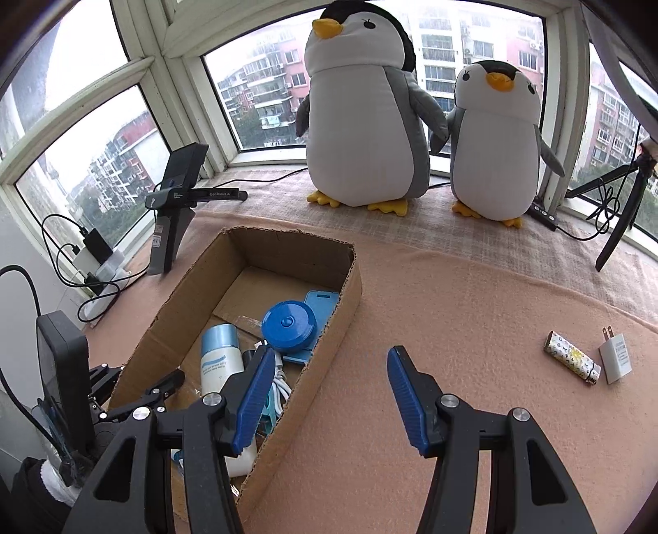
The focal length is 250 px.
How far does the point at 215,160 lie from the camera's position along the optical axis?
1.716 ft

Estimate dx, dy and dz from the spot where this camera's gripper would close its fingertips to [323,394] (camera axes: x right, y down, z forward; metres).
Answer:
(-0.007, 0.058, 0.076)

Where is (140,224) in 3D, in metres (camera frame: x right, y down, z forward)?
(-0.437, -0.141, 0.454)

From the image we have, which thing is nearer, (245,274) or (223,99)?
(245,274)

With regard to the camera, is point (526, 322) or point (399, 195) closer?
point (526, 322)

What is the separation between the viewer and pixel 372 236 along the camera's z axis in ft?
1.018

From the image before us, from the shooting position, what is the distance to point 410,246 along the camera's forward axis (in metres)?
0.284

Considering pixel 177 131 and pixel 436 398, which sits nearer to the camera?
pixel 436 398

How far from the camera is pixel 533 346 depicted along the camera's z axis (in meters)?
0.183

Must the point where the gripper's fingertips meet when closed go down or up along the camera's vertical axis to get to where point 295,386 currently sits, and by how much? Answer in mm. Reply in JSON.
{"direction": "down", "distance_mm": 26}

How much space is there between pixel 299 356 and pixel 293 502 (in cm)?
13.3

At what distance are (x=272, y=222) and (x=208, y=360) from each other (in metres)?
0.228

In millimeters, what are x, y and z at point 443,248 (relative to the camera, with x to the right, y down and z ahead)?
(135, -44, 278)

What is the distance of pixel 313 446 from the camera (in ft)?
0.588

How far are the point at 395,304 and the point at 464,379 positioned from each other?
101 millimetres

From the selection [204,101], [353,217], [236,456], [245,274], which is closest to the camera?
[236,456]

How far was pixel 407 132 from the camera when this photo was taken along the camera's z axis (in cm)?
25.9

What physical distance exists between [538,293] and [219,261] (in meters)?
0.366

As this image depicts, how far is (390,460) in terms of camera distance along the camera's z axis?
0.161 meters

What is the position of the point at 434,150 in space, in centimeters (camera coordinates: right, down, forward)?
(13.5, -17.5, 27.5)

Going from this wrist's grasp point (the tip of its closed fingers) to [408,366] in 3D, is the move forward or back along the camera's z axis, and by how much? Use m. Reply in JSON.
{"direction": "back", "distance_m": 0.033}

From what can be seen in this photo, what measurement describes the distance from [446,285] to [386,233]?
10.4cm

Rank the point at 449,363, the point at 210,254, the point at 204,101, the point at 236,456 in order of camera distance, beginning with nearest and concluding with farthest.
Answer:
the point at 236,456, the point at 449,363, the point at 210,254, the point at 204,101

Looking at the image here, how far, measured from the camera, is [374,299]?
253 mm

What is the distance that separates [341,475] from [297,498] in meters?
0.043

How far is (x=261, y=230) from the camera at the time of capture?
0.254 meters

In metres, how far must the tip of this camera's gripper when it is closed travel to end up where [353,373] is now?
0.094
